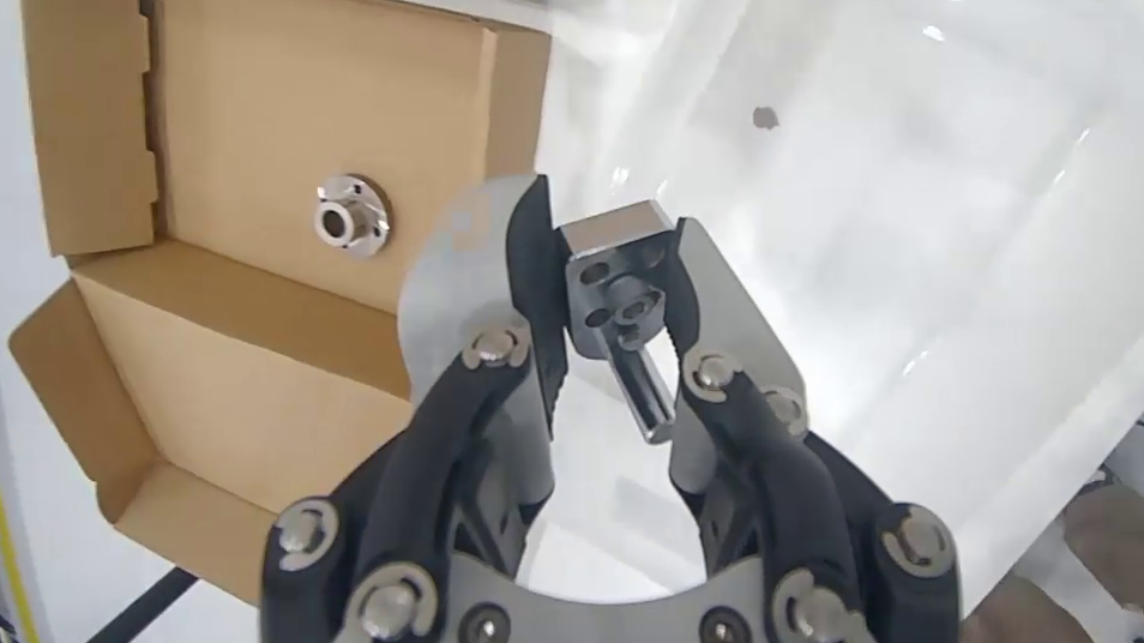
The flanged hub is roughly 1.9 inches across.
The camera's distance to the flanged hub comes out to 13.9 inches.
